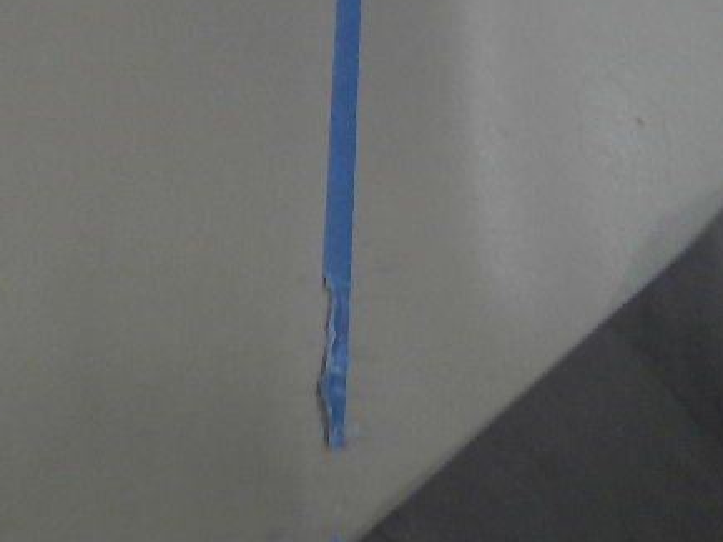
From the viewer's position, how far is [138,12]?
0.995ft

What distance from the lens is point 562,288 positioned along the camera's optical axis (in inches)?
11.22

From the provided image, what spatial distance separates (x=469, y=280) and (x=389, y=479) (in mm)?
78

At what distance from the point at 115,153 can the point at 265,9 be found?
89 millimetres

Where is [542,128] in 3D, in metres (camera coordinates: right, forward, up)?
(0.072, 0.314, 0.056)

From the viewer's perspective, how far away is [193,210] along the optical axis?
0.891ft

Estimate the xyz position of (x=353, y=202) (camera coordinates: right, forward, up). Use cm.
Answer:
(-0.3, 28.5, 2.5)

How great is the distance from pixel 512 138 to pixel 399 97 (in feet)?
0.155

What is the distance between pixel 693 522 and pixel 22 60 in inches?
11.27

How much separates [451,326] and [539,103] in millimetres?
107

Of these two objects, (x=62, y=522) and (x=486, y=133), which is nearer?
(x=62, y=522)

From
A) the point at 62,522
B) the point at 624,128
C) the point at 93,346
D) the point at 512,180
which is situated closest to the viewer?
the point at 62,522

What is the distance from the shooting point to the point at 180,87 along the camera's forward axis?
0.292 meters

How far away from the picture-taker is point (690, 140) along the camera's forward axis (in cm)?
32.6

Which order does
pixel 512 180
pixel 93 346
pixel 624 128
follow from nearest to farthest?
pixel 93 346 < pixel 512 180 < pixel 624 128

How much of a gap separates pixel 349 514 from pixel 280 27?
0.625 ft

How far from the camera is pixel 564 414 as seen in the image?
26.4 centimetres

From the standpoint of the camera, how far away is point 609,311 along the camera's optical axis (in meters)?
0.284

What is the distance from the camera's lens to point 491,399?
0.858 ft

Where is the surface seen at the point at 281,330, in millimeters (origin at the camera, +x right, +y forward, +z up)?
(-27, 259, -20)

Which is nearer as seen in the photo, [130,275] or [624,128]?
[130,275]

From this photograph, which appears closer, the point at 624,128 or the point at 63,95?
the point at 63,95

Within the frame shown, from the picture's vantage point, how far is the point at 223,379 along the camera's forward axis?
9.75 inches
